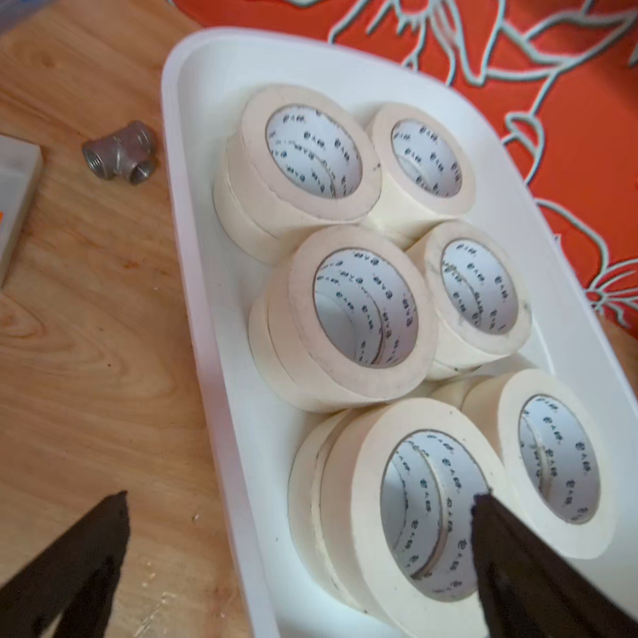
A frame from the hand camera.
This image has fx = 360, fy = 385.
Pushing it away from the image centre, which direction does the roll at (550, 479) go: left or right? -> Right
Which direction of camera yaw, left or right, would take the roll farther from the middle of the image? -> Left
